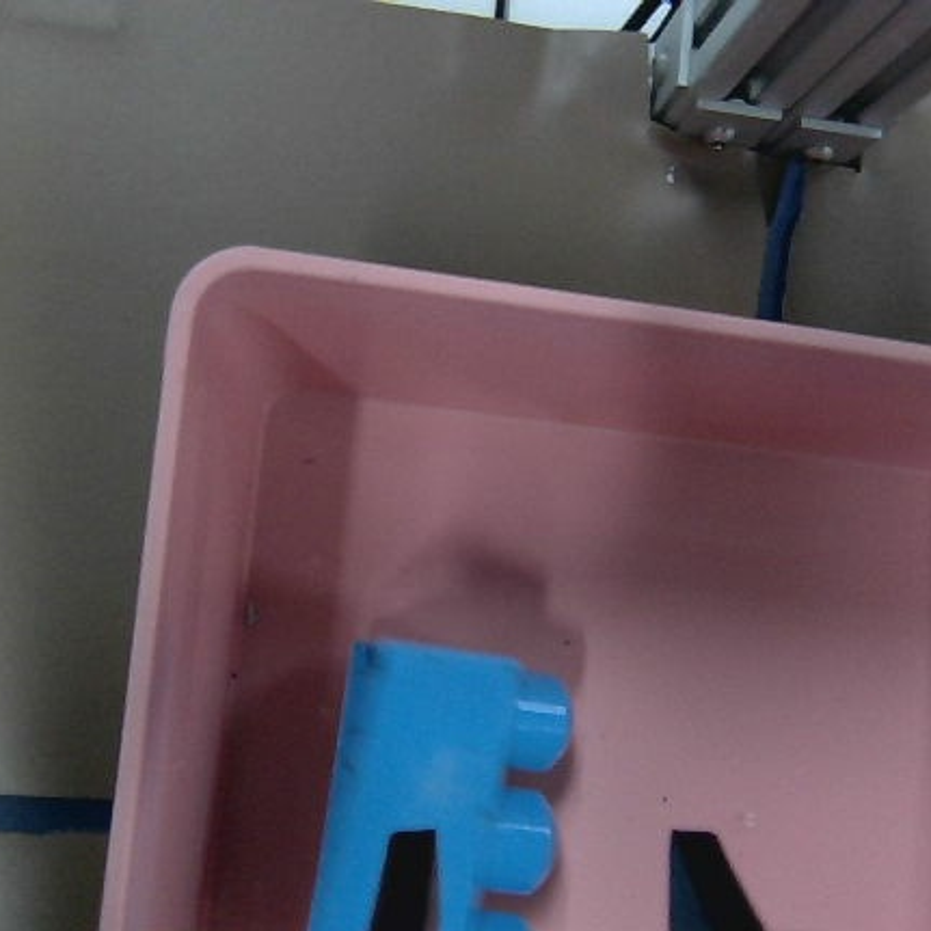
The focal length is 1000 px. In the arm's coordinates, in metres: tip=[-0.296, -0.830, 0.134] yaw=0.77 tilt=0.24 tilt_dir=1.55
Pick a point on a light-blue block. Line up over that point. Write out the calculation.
Light-blue block: pixel (437, 722)
Spot straight below the gripper: (483, 775)
Gap right in the image ≈ -0.011 m
Gap up in the image ≈ 0.013 m
Image right, in the arm's axes = (cos(yaw), sin(yaw)) = (cos(0.77), sin(0.77)) = (0.718, 0.696)
Image up, in the arm's axes = (-sin(yaw), cos(yaw)) = (-0.696, 0.718)
Move = gap right × image right + gap up × image up = -0.011 × (0.718, 0.696) + 0.013 × (-0.696, 0.718) = (-0.017, 0.002) m
New position = tip + move = (-0.296, -0.830) + (-0.017, 0.002) = (-0.313, -0.828) m
Length of the move = √((-0.017)² + 0.002²) = 0.017 m
Lined up before the move (within 0.02 m)? 0.017 < 0.02, so yes
